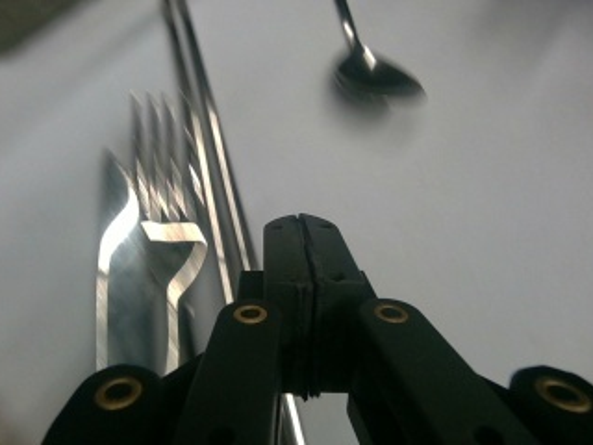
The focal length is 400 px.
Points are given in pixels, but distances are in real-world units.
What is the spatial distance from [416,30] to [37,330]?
21.9 centimetres

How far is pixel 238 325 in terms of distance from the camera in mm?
64

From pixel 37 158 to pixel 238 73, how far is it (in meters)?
0.089

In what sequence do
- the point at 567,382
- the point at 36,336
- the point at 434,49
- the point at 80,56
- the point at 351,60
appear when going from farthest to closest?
1. the point at 434,49
2. the point at 351,60
3. the point at 80,56
4. the point at 36,336
5. the point at 567,382

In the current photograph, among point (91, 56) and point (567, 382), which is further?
point (91, 56)

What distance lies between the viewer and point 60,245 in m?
0.129

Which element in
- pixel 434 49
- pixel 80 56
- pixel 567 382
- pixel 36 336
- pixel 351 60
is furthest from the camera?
pixel 434 49

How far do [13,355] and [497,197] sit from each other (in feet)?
0.642

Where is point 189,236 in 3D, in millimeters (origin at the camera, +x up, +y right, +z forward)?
(-5, -38, 141)

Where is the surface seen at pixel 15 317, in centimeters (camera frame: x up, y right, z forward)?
(-3.0, -8.8, 11.8)

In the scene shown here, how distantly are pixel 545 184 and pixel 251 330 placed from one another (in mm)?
185

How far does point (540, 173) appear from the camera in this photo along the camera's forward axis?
19.9 centimetres

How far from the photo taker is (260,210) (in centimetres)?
15.4

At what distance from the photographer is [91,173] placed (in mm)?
142

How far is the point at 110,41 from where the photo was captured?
165 mm

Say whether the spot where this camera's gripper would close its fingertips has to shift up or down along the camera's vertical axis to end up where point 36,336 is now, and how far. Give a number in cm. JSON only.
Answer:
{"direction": "down", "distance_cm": 2.8}

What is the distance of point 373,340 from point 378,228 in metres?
0.106

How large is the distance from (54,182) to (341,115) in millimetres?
120

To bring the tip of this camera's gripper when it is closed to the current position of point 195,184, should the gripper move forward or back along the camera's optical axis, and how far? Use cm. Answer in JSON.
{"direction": "forward", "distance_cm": 3.6}

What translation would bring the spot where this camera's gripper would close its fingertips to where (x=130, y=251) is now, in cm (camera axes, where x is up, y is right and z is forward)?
(-0.2, -5.5, 1.6)

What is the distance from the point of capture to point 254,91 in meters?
0.174

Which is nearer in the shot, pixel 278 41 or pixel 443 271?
pixel 443 271

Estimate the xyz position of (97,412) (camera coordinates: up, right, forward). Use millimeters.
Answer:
(-23, -25, 47)

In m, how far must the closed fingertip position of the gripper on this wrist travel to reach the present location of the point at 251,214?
0.043

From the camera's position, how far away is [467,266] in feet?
0.553

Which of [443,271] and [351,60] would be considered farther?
[351,60]

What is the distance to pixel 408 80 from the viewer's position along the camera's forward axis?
0.176 m
